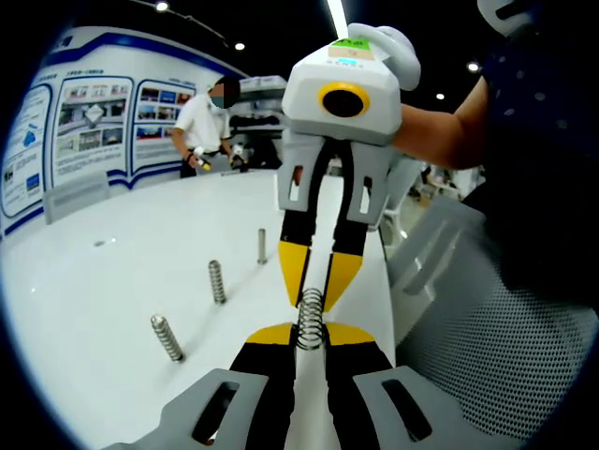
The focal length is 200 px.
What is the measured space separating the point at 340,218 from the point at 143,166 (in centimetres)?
243.6

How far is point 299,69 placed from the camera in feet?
0.252

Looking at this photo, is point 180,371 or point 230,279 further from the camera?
point 230,279

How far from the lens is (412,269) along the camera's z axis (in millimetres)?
278

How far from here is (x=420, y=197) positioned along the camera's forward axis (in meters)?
4.677

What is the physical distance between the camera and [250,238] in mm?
402

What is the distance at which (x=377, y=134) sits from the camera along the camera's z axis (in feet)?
0.370

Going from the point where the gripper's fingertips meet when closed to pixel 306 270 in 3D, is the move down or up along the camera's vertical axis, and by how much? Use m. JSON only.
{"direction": "up", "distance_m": 0.031}

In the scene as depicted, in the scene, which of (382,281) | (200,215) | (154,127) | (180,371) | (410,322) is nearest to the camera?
(180,371)

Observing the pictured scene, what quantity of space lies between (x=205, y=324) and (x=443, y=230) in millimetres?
345

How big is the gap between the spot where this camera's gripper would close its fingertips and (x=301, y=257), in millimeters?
43

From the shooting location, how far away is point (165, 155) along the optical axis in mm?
1836

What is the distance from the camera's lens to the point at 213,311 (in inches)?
8.15

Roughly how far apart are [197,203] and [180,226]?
20.4cm

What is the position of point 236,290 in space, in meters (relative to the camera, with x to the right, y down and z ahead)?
(-0.094, 0.082, 0.251)

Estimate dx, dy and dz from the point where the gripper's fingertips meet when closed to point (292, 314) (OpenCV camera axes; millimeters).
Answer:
(-19, 43, 108)

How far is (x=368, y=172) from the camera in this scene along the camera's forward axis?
131mm

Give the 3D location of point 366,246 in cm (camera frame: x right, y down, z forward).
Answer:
(13.4, 3.5, 42.0)

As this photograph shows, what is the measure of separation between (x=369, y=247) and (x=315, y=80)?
1.250 feet

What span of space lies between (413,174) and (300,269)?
114.4cm

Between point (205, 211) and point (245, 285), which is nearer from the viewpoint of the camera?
point (245, 285)

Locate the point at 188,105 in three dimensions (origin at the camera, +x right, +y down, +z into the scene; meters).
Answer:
(-0.882, -0.944, 1.095)

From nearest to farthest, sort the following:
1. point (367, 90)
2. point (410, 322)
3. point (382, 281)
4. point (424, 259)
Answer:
point (367, 90) → point (410, 322) → point (424, 259) → point (382, 281)

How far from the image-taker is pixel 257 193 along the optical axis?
79.7 centimetres

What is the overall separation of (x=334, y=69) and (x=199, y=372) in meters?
0.244

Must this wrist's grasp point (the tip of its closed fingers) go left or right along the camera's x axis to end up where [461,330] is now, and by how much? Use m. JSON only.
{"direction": "right", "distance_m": 0.152}
